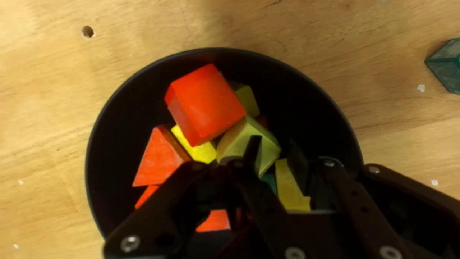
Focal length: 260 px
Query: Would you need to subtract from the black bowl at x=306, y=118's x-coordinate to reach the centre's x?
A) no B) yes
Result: B
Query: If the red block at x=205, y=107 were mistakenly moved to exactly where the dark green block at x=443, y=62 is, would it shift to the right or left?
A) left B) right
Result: B
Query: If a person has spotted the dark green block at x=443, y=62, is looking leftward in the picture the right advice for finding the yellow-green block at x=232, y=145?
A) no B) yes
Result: B
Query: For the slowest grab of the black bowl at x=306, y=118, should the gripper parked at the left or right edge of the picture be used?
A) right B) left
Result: B
